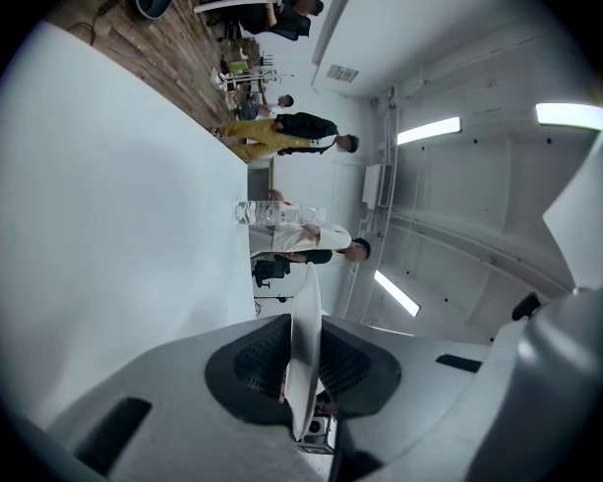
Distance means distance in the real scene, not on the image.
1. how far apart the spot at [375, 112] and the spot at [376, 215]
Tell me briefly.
About 2.60 meters.
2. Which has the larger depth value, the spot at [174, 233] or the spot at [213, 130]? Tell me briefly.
The spot at [213, 130] is more distant.
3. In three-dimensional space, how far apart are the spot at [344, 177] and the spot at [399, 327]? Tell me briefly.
Roughly 3.75 meters.
